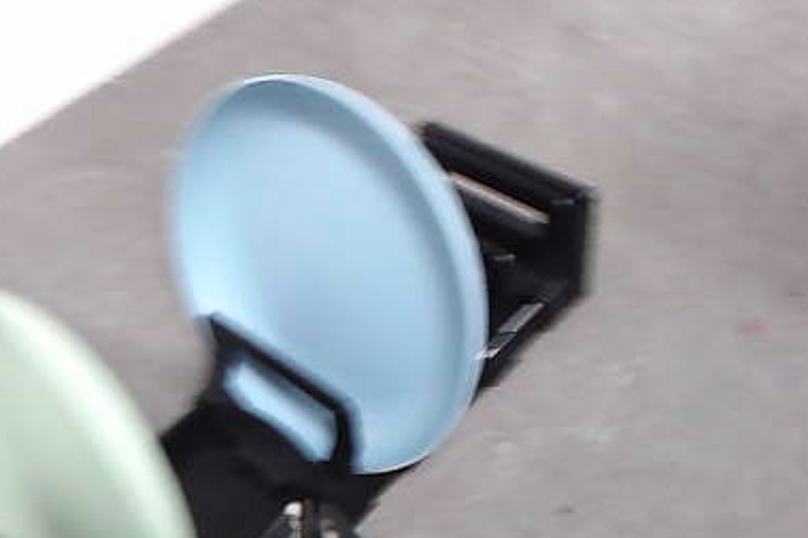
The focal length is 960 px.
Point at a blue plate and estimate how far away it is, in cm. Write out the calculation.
Pixel: (322, 230)
Edges: (196, 122), (475, 387)
Size in the image = √((475 − 196)² + (387 − 122)²) = 385 px
True size ≈ 19.1 cm
Depth = focal length × true size ÷ size in the image = 960 × 19.1 ÷ 385 = 47.6 cm
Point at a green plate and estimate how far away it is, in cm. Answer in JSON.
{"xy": [43, 454], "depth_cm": 44.7}
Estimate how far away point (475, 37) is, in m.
0.75
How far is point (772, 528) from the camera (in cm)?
45.5
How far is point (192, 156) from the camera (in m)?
0.49
